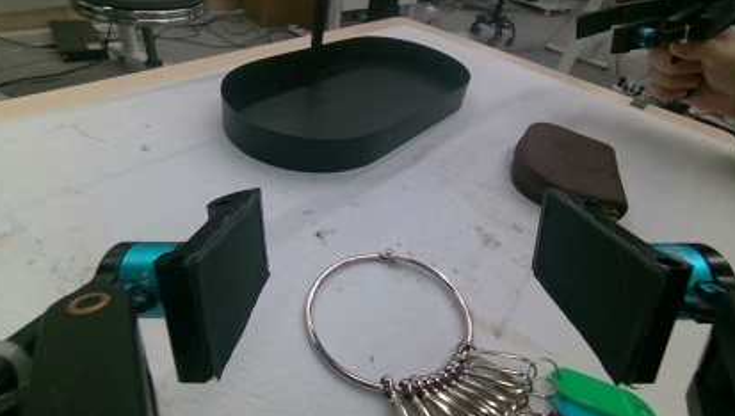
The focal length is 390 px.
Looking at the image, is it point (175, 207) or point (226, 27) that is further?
point (226, 27)

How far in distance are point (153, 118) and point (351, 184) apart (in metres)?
0.177

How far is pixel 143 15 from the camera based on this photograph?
2.967 ft

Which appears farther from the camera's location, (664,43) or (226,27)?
(226,27)

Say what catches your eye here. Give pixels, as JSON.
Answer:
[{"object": "ring", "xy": [390, 319]}]

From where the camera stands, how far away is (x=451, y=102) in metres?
0.394

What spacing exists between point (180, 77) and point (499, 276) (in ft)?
1.158

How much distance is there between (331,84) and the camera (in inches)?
16.68

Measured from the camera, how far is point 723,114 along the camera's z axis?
403 mm

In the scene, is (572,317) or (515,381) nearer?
(572,317)

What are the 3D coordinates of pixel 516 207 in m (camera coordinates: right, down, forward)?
(0.117, -0.001, 0.304)

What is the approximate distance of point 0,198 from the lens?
22.9 cm

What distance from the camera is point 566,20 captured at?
10.705 ft

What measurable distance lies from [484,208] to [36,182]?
0.306 m

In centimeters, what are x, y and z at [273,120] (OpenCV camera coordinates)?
(-8.4, -7.9, 34.5)

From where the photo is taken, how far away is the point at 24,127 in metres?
0.285

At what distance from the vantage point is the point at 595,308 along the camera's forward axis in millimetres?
83

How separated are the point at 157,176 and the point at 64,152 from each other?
71mm
